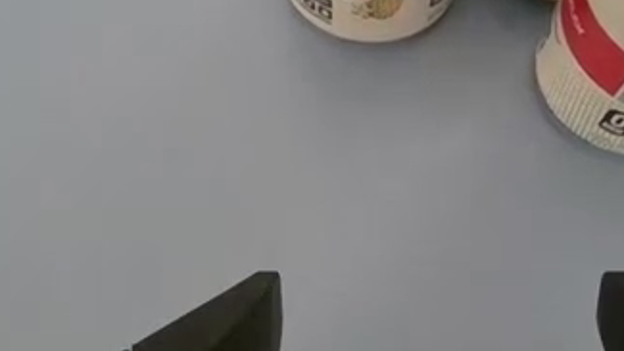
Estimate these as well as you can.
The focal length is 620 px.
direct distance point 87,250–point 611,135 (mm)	154
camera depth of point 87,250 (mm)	185
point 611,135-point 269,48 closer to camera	point 611,135
